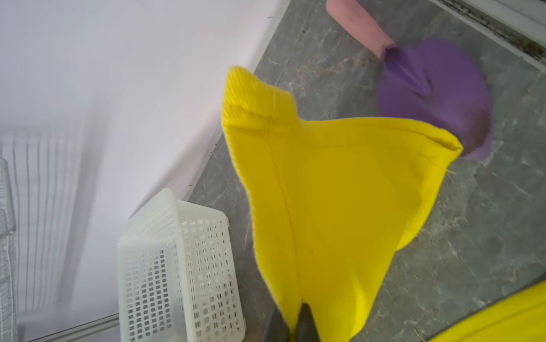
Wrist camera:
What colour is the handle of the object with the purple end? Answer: Pink
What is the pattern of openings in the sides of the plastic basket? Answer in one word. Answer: Grid
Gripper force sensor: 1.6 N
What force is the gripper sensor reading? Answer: The gripper force sensor reads 1.6 N.
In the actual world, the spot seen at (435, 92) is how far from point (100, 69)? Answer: 390 mm
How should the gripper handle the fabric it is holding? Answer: Grip firmly and lift slowly
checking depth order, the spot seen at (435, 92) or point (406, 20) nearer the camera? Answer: the spot seen at (435, 92)
